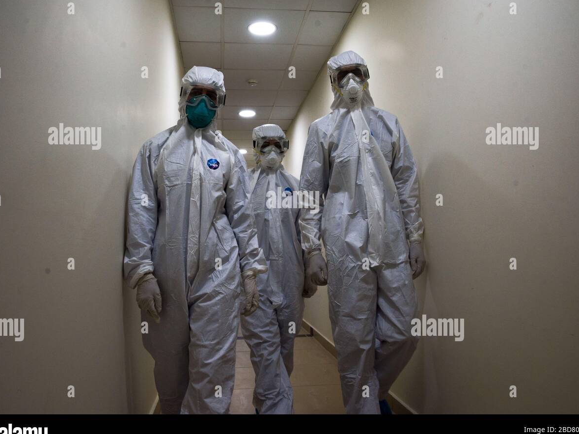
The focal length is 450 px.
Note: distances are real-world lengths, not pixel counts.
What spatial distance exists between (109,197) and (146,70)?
38.5 inches

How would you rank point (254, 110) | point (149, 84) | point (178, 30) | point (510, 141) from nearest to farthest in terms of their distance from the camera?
point (510, 141), point (149, 84), point (178, 30), point (254, 110)

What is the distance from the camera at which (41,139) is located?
103 cm

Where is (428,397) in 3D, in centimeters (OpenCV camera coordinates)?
(65, 85, 209)

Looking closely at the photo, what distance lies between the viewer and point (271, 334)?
2.27 m

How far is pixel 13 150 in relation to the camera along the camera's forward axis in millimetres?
922

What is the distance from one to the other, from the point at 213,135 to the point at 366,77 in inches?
31.0

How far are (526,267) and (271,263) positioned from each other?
4.37 ft

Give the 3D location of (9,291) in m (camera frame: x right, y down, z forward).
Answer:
(-0.56, 0.15, 0.90)

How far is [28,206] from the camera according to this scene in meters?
0.97

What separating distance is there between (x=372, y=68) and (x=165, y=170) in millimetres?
1798

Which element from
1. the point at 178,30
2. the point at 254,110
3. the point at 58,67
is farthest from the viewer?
the point at 254,110

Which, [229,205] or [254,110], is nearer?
[229,205]

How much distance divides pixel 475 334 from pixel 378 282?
0.42 meters

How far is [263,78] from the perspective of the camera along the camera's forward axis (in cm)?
433

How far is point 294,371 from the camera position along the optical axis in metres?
3.24

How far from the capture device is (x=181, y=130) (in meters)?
1.84

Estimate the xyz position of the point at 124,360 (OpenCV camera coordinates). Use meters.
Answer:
(-0.63, 0.55, 1.70)

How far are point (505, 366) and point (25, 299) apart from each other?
1459 millimetres

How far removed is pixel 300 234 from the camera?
8.45ft

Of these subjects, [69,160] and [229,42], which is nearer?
[69,160]

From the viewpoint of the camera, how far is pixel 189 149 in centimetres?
179

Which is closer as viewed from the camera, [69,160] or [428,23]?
[69,160]
